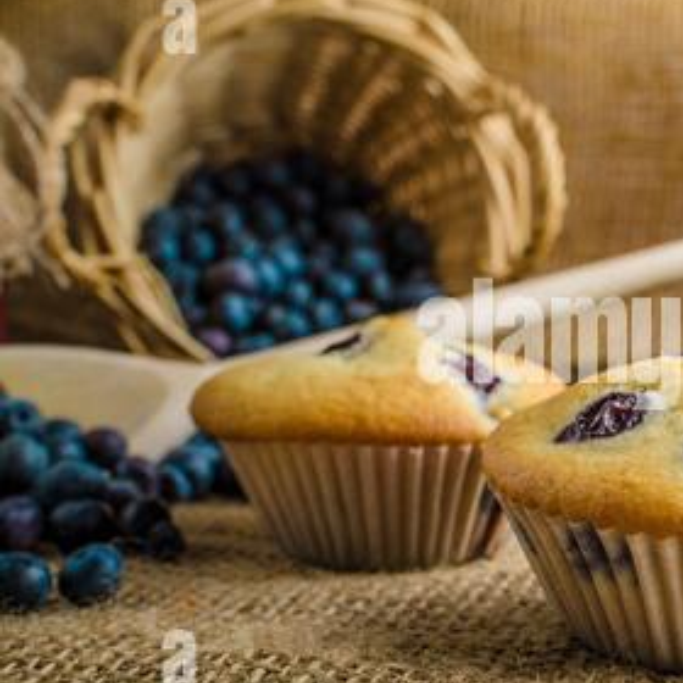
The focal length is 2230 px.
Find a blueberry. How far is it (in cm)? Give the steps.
Position in the image: (606, 418)
Edge pixels: (554, 440), (652, 403)
Apparent span = √((652 - 554)² + (440 - 403)²) = 105 px
Physical span ≈ 1.7 cm
Distance = focal length × physical span / apparent span = 2230 × 1.7 / 105 = 36.1 cm
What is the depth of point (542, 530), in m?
0.35
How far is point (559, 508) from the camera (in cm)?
34.4
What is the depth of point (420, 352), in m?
0.42
